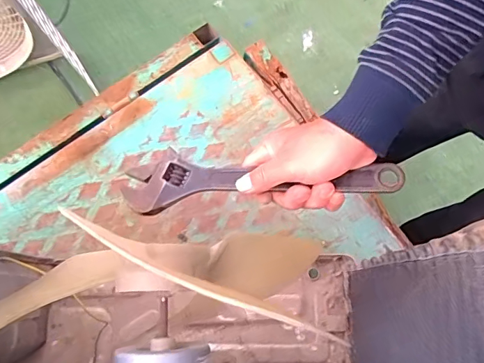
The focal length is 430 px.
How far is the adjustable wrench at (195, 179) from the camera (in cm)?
44.3
